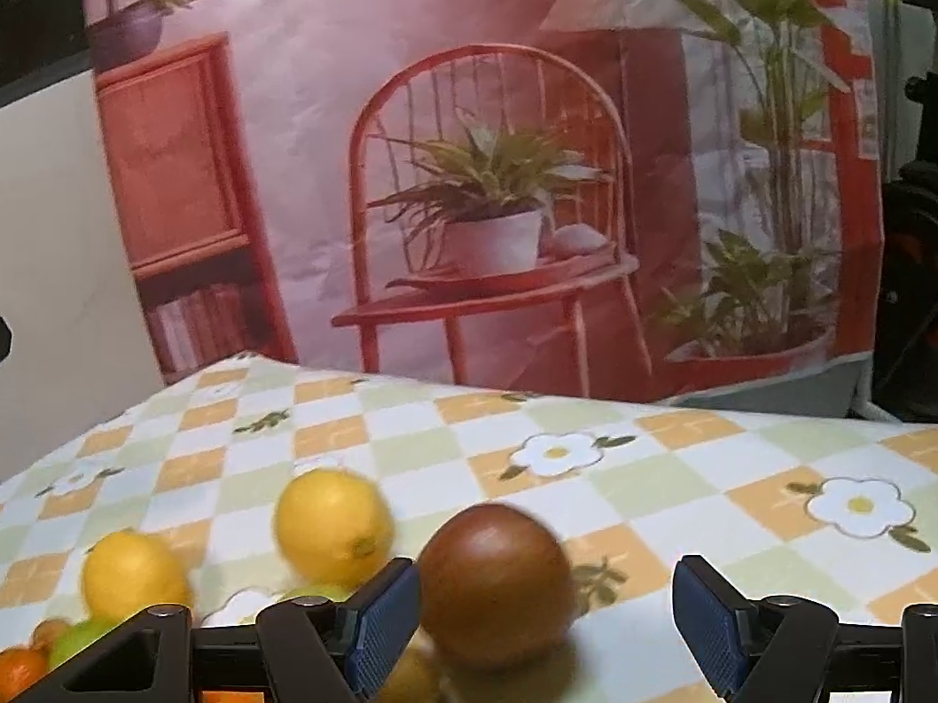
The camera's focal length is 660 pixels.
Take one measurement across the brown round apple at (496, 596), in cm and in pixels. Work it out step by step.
Actual size ≈ 6.1 cm
Endpoints: (476, 505), (512, 668)
Size in pixels = √((512 - 476)² + (668 - 505)²) = 167 px
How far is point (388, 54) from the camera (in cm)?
79.3
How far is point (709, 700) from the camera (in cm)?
21.6
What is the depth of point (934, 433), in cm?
36.4
